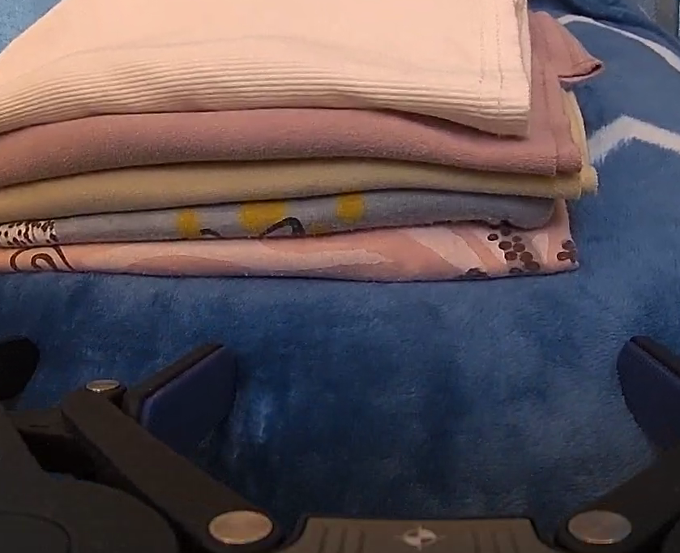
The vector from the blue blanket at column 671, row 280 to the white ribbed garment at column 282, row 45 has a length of 13.5 centimeters.
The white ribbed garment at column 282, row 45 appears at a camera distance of 17.4 centimeters.
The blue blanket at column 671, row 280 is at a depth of 15.5 centimeters.
